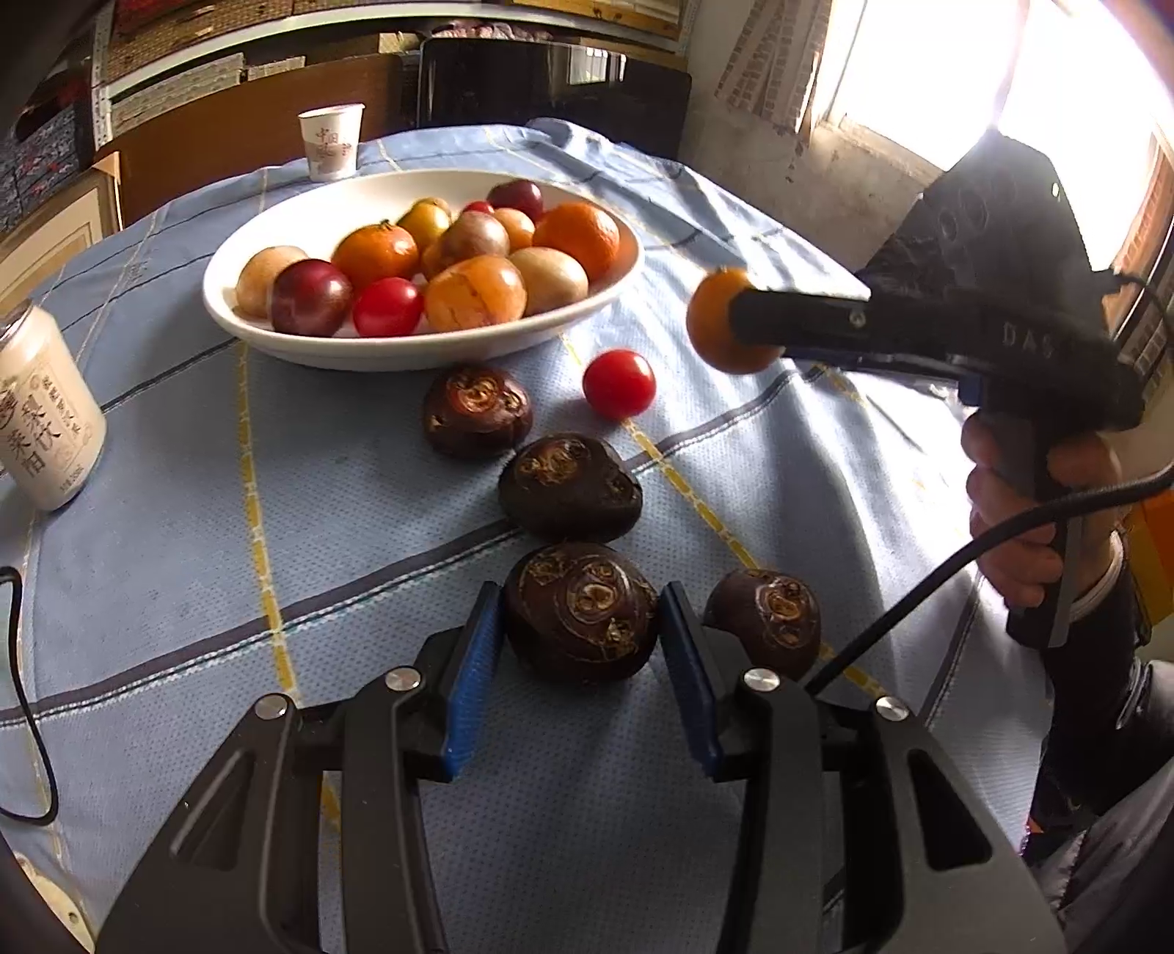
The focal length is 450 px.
Roughly where is the paper cup relative to the camera, in millimeters? Use x forward, y right, z up for the axes and give x, y, z. Answer: [312, -259, 357]
Estimate where the dark corm is relative to the camera in 3D, returning x, y, z in millimeters with axes x forward, y right, z up. Answer: [110, 0, -33]
